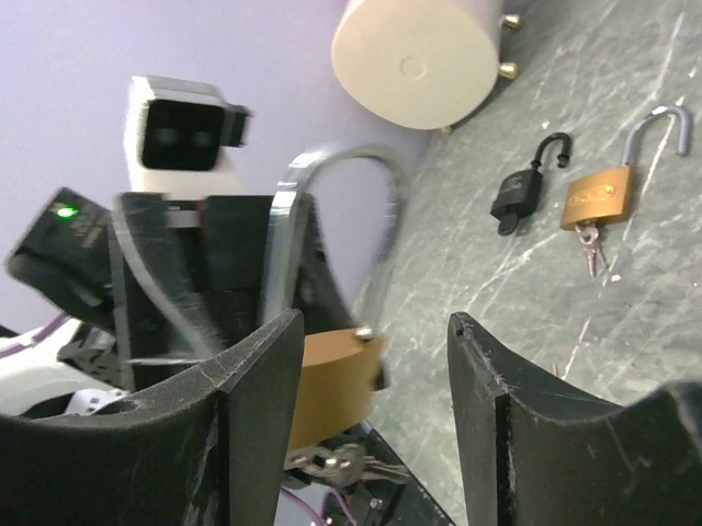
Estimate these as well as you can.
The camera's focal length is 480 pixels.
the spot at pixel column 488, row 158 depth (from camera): 64.9 cm
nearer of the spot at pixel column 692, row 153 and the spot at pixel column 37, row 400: The spot at pixel column 692, row 153
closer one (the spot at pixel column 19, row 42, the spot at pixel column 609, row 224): The spot at pixel column 609, row 224
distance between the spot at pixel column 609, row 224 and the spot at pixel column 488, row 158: 27.0 cm
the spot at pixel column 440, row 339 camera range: 56.9 cm
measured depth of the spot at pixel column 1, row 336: 48.8 cm
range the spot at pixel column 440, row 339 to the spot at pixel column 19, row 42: 69.1 cm
